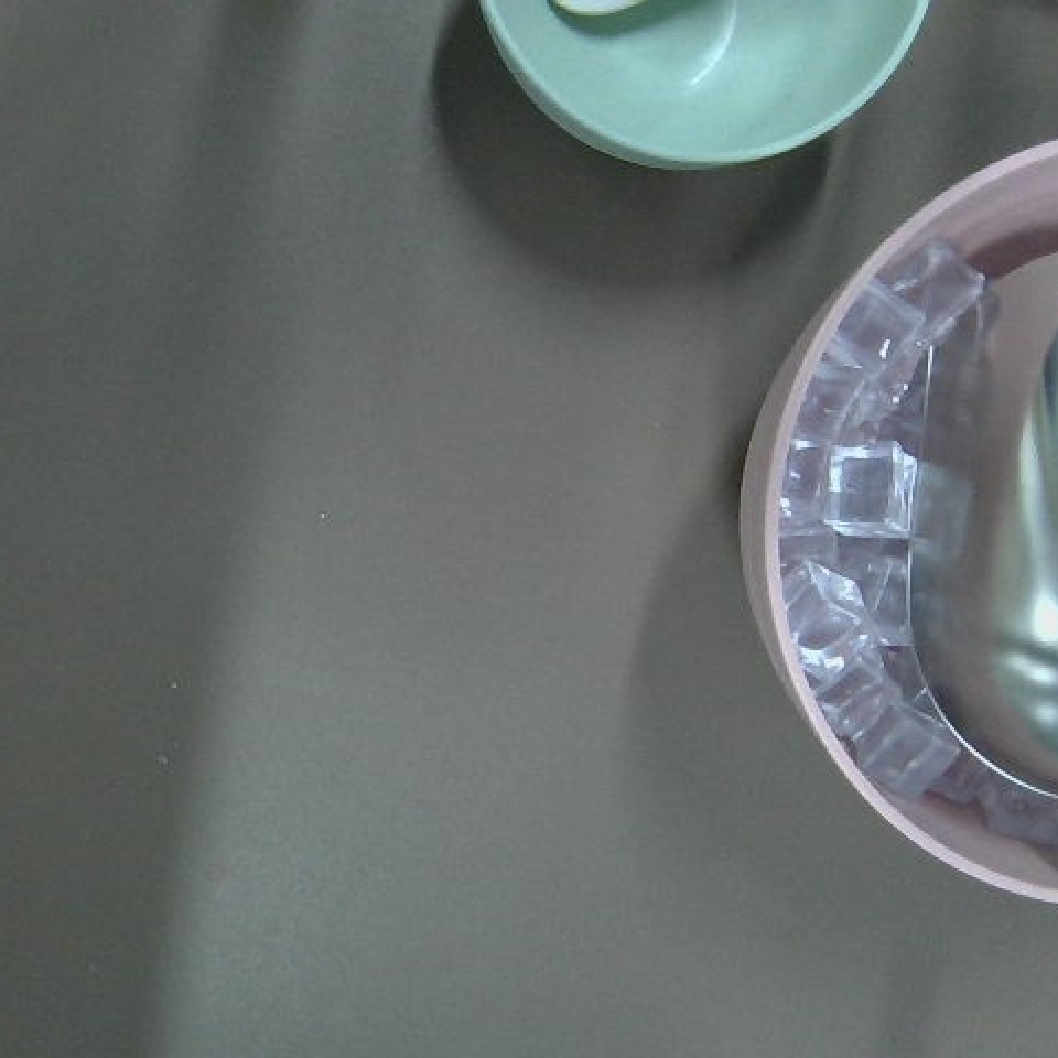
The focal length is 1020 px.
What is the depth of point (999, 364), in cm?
28.8
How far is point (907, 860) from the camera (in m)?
0.36
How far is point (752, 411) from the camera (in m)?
0.35
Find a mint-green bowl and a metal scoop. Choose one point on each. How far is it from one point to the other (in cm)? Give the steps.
Mint-green bowl: pixel (666, 82), depth ≈ 33.6 cm
Metal scoop: pixel (1028, 501), depth ≈ 27.2 cm
Offset across the image ≈ 16.2 cm
Depth offset = 33.6 - 27.2 = 6.4 cm
Total distance = √(offset across the image² + depth offset²) = √(16.2² + 6.4²) = 17.4 cm
